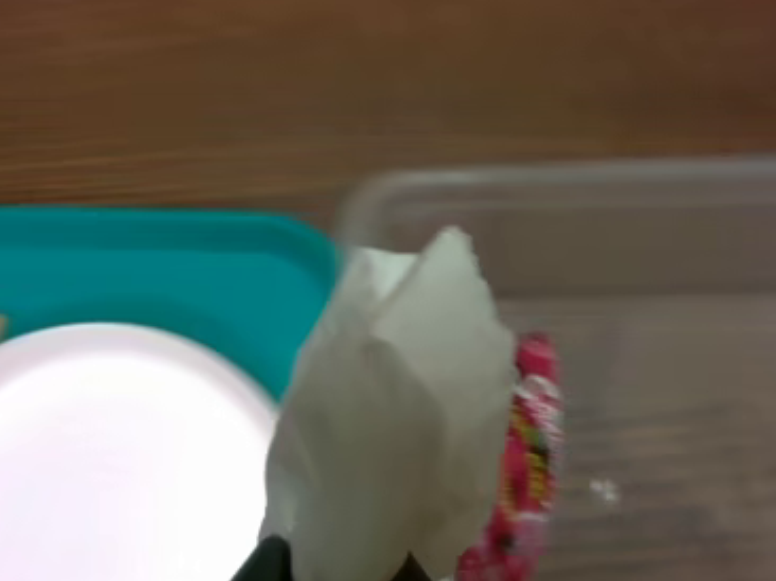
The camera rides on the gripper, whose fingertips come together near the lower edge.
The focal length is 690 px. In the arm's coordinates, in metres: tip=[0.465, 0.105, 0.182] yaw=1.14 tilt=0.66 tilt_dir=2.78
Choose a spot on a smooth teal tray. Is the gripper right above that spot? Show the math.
Smooth teal tray: pixel (219, 276)
Where the gripper would land: (327, 576)
Error right in the picture ≈ -0.059 m
Error up in the picture ≈ 0.102 m
Picture right, in the arm's axes = (cos(yaw), sin(yaw)) = (cos(1.14), sin(1.14)) = (0.418, 0.909)
Picture up, in the arm's axes = (-sin(yaw), cos(yaw)) = (-0.909, 0.418)
Move = error right · picture right + error up · picture up = -0.059 · (0.418, 0.909) + 0.102 · (-0.909, 0.418) = (-0.117, -0.011) m
Target = tip + move = (0.465, 0.105) + (-0.117, -0.011) = (0.348, 0.094) m
Distance to move = √((-0.117)² + (-0.011)²) = 0.118 m
Lined up (within 0.02 m)? 0.118 ≥ 0.02, so no
